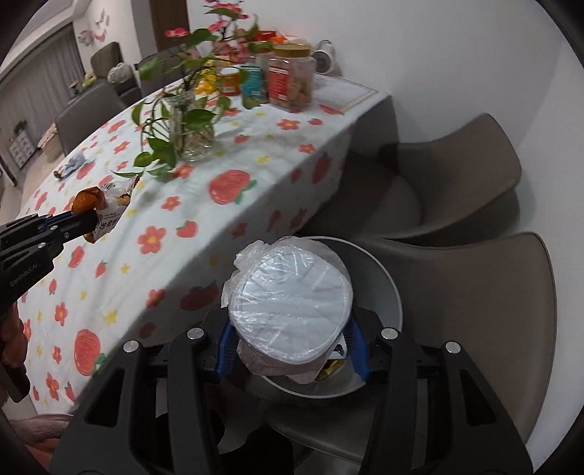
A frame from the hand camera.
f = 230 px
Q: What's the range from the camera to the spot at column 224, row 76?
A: 51.0 centimeters
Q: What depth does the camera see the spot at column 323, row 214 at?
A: 68.6 centimeters
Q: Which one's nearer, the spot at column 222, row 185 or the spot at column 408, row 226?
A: the spot at column 222, row 185
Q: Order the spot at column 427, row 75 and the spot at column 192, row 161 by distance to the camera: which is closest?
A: the spot at column 192, row 161
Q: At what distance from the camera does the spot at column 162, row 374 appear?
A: 6.0 centimeters
